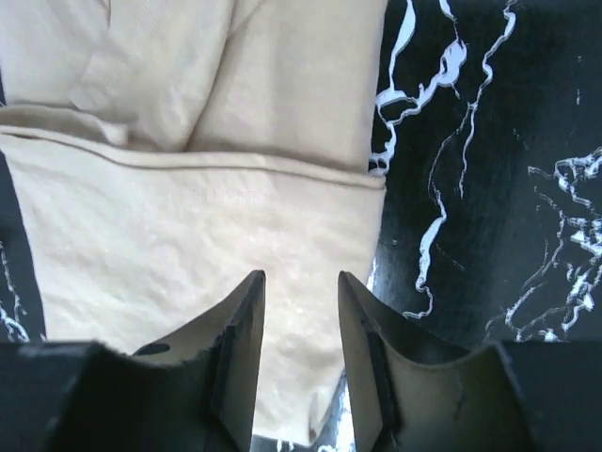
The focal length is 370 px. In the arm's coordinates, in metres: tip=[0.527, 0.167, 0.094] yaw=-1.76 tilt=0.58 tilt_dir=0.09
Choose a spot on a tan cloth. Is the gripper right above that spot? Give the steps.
Tan cloth: at (184, 143)
Where the gripper would land: (325, 221)
Gap right in the image ≈ -0.083 m
Gap up in the image ≈ 0.047 m
Image right, in the arm's axes = (cos(yaw), sin(yaw)) = (cos(-1.76), sin(-1.76)) = (-0.188, -0.982)
Image up, in the arm's axes = (-sin(yaw), cos(yaw)) = (0.982, -0.188)
Move = gap right * image right + gap up * image up = -0.083 * (-0.188, -0.982) + 0.047 * (0.982, -0.188) = (0.062, 0.073) m
New position = tip + move = (0.527, 0.167) + (0.062, 0.073) = (0.589, 0.240) m
Distance to move = sqrt(0.062^2 + 0.073^2) = 0.096 m
Lined up (within 0.02 m)? 0.096 >= 0.02, so no
